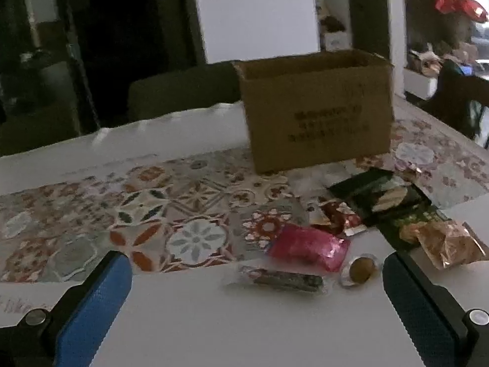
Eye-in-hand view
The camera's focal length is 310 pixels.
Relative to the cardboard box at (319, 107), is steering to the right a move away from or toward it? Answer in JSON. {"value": "toward"}
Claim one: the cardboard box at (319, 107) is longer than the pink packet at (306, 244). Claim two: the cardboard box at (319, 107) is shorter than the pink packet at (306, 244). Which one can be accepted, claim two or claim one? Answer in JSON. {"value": "claim one"}
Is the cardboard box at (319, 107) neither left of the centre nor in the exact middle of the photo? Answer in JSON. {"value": "yes"}
